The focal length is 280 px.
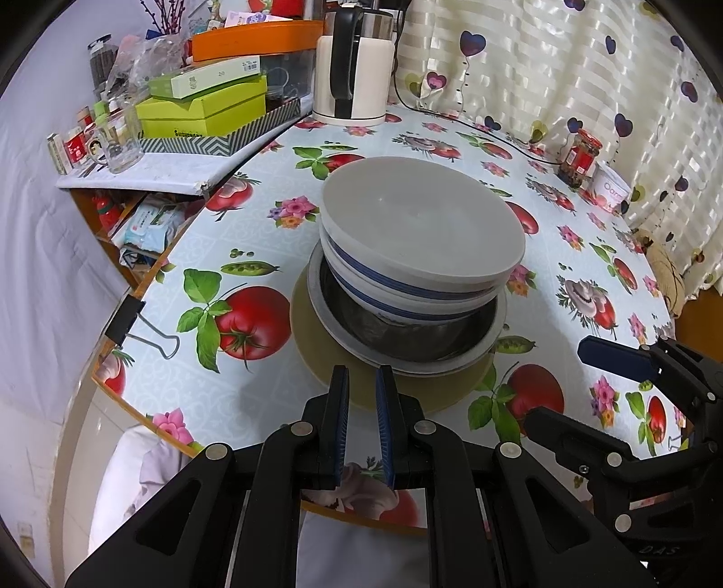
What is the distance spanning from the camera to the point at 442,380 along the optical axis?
16.1 cm

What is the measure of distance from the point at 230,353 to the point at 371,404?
0.113 metres

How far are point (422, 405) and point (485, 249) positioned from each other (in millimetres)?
94

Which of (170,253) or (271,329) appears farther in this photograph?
(170,253)

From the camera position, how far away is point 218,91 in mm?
292

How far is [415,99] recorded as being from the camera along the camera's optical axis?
52.8 cm

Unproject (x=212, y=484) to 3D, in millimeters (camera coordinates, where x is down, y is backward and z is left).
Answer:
(46, -52, 37)

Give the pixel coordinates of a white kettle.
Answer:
[353,68]

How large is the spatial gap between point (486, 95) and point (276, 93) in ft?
1.508

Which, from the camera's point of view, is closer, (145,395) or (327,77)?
(145,395)

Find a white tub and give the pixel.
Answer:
(610, 188)

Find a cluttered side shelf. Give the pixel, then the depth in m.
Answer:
(149, 172), 0.333 m

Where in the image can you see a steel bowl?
(407, 335)

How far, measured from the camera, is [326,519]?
13.6 cm

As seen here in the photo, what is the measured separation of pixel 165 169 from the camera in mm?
334

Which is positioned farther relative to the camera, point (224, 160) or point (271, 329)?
point (224, 160)

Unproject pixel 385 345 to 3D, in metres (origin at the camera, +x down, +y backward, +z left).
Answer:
(0.025, -0.163, -0.015)

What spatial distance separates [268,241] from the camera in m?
0.256

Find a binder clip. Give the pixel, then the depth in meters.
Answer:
(131, 321), 0.194 meters

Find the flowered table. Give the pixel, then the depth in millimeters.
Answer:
(172,376), 177 millimeters

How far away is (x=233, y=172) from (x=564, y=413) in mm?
510

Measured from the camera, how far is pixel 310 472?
65mm

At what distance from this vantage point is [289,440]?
0.237 feet
